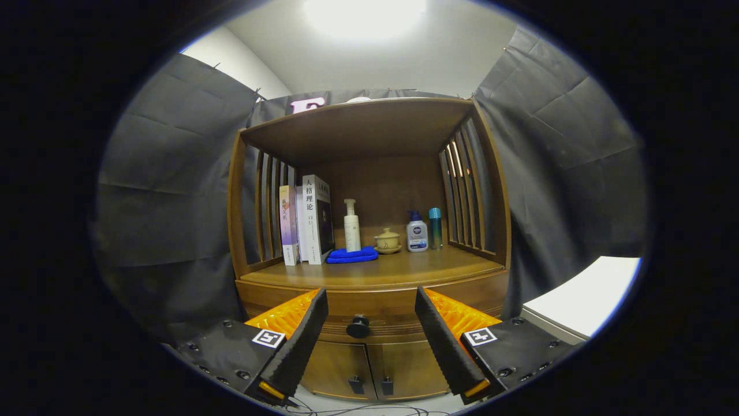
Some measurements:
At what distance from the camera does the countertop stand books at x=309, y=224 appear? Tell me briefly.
46.4 cm.

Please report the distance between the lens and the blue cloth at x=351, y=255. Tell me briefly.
The camera is 46.0 cm from the blue cloth at x=351, y=255.

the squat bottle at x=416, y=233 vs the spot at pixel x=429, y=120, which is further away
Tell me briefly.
The squat bottle at x=416, y=233 is the more distant one.

